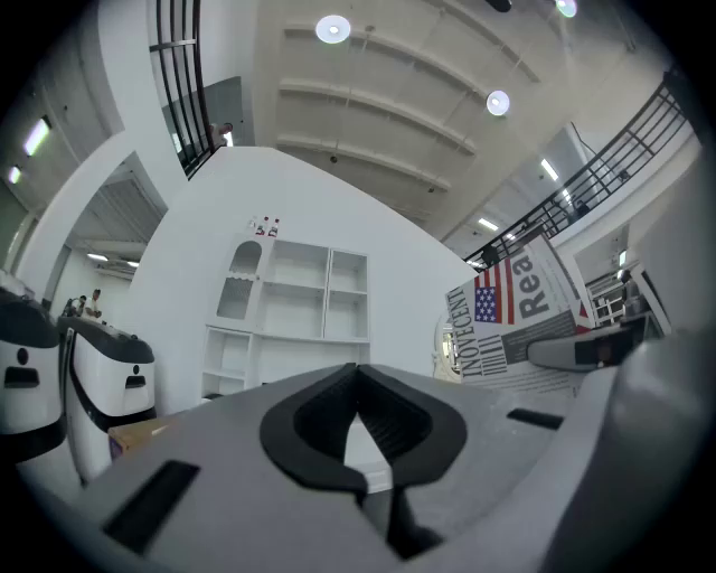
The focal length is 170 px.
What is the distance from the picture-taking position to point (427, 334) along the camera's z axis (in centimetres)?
144.7

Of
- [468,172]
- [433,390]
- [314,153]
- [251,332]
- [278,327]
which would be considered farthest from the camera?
[468,172]

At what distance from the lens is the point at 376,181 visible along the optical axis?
4.698 m

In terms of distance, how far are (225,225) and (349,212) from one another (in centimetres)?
123.5

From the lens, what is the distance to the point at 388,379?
0.278 ft

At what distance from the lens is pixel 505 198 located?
377.3 centimetres

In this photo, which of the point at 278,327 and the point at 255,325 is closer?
the point at 255,325

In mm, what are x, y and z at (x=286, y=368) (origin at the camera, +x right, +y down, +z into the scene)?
(-480, 582, 1025)

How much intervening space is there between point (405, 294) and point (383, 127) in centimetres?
443.3

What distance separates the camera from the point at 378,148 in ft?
12.613

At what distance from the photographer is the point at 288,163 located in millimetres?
1828

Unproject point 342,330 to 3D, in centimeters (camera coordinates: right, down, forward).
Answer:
(-11.1, 35.8, 123.7)

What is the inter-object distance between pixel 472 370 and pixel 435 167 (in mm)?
5878

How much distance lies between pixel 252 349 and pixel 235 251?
64.5 centimetres

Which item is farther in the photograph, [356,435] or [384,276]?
[384,276]

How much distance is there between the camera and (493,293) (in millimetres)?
190

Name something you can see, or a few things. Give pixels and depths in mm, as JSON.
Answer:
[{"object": "book", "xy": [514, 315], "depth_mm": 159}]

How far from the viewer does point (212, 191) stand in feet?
4.376
